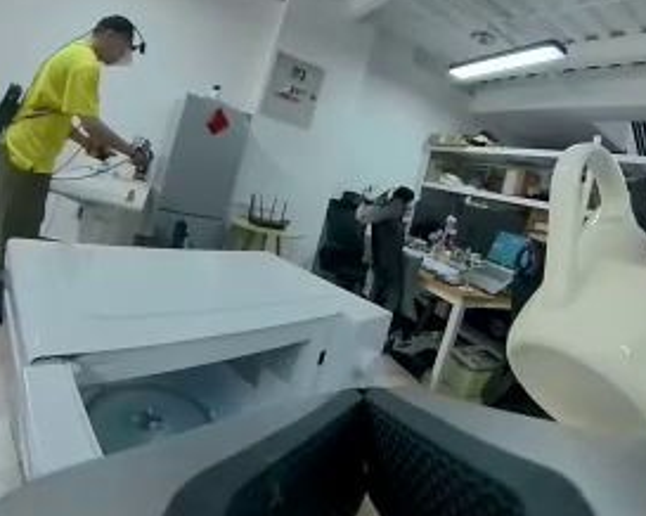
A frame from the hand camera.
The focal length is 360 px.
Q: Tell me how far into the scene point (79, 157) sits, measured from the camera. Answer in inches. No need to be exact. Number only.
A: 100
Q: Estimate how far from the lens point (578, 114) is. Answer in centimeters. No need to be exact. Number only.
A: 290
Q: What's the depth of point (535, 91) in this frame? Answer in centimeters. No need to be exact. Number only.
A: 316
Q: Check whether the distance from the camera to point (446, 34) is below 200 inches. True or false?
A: true
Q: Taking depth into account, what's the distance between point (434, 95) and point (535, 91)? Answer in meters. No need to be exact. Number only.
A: 1.16
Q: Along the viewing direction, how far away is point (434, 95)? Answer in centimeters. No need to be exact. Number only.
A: 371
